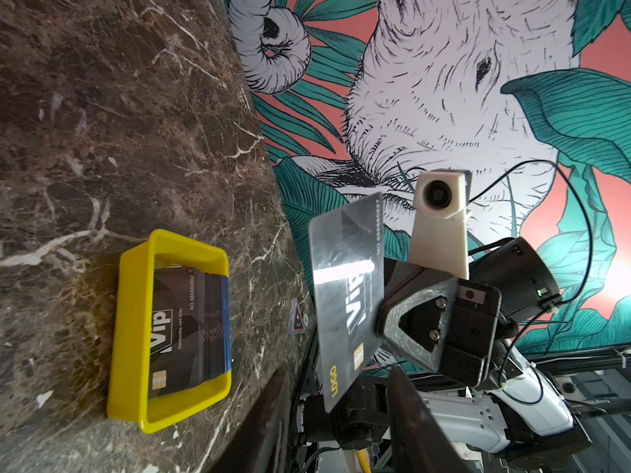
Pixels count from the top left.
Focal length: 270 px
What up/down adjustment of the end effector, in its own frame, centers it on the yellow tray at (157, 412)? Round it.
Down by 11 cm.
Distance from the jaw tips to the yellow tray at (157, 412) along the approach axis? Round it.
5 cm.
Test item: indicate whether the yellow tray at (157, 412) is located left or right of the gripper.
Left.
